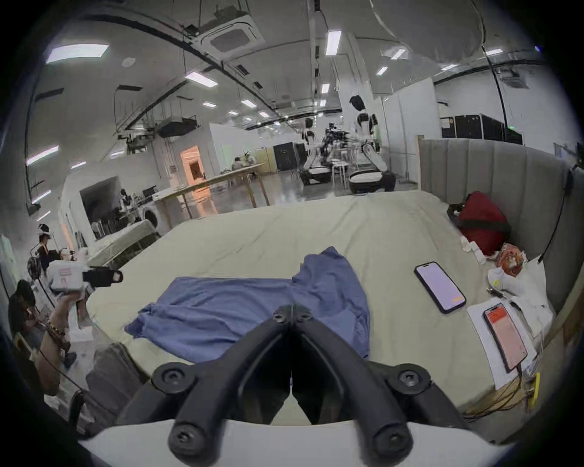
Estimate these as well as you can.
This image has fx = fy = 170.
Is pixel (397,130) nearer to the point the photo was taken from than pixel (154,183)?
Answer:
Yes.
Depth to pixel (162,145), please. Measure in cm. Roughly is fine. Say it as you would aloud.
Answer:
Five hundred seventy-three centimetres.
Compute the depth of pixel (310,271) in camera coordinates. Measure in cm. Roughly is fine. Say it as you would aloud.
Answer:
Forty-six centimetres.
